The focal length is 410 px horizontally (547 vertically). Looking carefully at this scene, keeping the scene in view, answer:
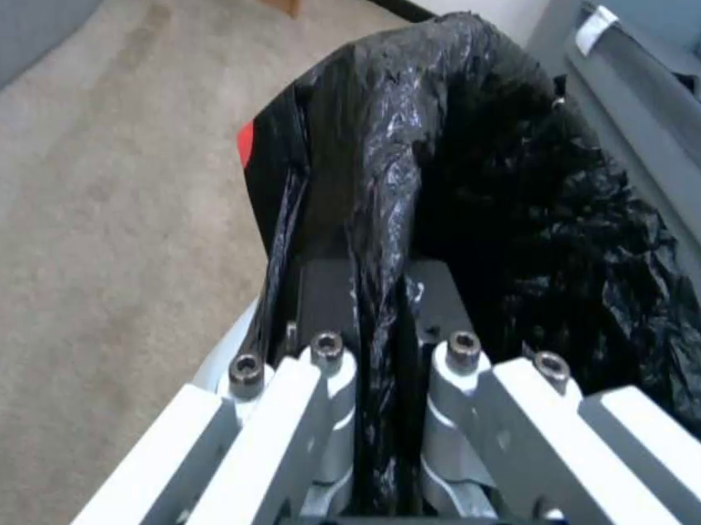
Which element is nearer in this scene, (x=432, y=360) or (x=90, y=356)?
(x=432, y=360)

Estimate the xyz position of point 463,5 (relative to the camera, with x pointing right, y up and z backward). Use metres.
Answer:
(0.390, 0.668, -1.404)

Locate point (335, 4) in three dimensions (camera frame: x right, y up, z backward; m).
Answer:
(-0.047, 0.603, -1.249)

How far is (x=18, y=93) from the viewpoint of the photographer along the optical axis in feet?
1.92

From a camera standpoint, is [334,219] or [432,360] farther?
[334,219]

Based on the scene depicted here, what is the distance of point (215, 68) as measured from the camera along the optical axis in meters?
0.82

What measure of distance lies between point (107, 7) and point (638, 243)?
0.94 meters

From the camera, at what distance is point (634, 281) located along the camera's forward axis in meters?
0.24

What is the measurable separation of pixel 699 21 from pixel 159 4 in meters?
1.53

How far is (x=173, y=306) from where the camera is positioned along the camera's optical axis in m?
0.51

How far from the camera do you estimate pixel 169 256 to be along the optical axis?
0.54 meters

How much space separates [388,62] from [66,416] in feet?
1.42

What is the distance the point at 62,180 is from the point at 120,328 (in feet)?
0.67

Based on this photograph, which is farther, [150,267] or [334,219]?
[150,267]

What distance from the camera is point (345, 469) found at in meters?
0.09

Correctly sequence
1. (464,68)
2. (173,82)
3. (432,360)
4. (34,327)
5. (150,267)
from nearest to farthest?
(432,360), (464,68), (34,327), (150,267), (173,82)

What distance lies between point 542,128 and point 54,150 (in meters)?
0.63

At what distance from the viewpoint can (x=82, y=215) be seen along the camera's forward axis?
0.52 metres

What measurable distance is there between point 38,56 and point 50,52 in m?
0.03

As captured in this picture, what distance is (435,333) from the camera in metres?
0.09

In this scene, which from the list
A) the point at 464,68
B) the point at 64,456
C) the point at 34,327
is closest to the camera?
the point at 464,68

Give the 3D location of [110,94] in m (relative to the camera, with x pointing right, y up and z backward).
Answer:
(-0.408, 0.215, -0.665)

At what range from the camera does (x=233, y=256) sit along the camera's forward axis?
0.58 meters
